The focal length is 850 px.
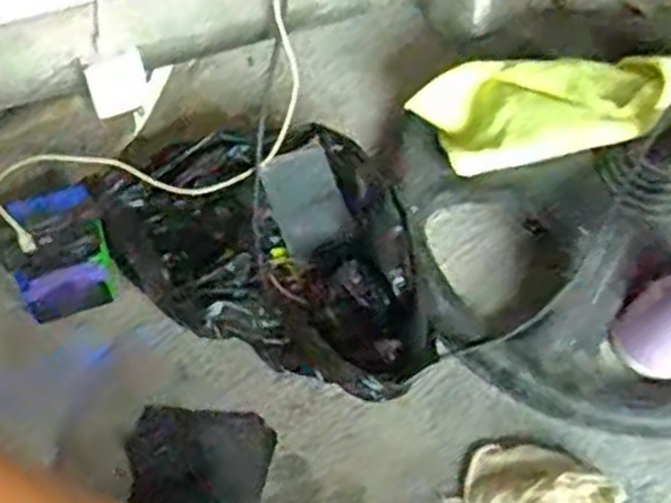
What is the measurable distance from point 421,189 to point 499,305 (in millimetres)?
144

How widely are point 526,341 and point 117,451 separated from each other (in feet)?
1.33

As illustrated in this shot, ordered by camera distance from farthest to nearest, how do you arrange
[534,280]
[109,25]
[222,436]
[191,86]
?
[191,86] → [534,280] → [222,436] → [109,25]

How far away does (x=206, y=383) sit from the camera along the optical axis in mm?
817

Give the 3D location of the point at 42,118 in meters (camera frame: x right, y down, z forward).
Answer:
(-0.280, -0.128, 0.796)

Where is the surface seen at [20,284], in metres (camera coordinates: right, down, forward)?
(-0.289, 0.029, 0.754)

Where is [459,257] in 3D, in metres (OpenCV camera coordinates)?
(0.125, 0.007, 0.911)

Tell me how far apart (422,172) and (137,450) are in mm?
411

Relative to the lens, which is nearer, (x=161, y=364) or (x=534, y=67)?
(x=161, y=364)

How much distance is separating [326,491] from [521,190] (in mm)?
357

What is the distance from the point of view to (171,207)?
87.3cm

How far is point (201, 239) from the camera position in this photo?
86.3 centimetres

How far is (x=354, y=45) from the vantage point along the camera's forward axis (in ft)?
3.45

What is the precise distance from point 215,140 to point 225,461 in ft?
1.10

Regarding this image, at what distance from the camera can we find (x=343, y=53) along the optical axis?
1.03 m

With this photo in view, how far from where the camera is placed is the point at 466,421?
2.727ft

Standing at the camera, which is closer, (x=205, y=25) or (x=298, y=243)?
(x=205, y=25)

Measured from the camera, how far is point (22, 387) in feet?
2.65

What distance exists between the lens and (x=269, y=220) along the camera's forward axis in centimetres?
86.2

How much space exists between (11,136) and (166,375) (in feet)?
0.90

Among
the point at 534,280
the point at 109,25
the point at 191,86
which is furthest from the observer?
the point at 191,86

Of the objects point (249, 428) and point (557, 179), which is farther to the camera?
point (557, 179)

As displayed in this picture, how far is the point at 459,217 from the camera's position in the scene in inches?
35.99
